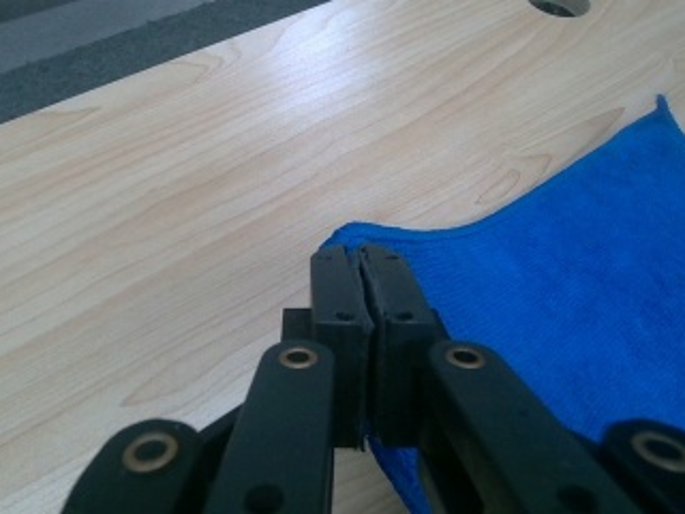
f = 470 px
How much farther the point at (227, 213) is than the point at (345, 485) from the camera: 5.6 cm.
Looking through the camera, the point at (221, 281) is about 21.2 cm away.
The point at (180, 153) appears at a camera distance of 24.8 cm.
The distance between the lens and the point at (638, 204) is 25.8 cm.
